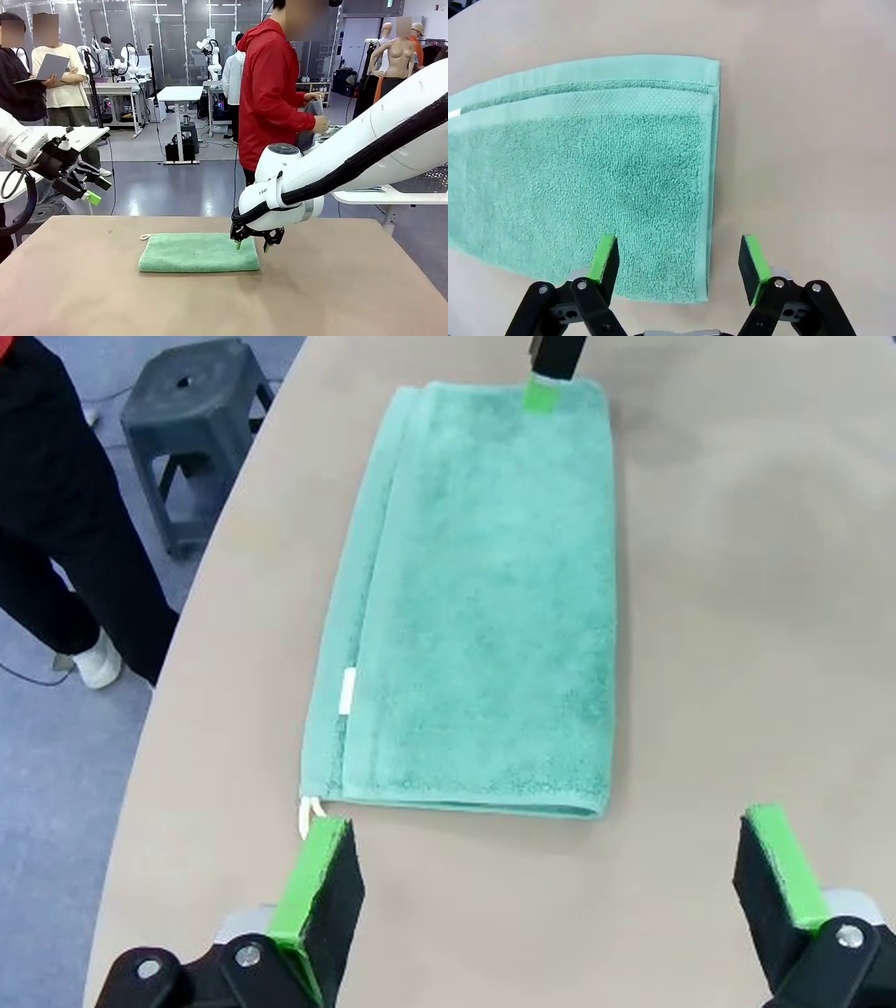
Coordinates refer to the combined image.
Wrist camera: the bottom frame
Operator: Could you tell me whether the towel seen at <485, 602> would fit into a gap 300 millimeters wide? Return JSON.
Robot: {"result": true}
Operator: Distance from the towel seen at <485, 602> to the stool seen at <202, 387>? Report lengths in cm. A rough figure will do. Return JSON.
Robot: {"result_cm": 112}
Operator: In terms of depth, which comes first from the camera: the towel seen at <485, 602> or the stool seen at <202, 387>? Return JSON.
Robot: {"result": "towel"}
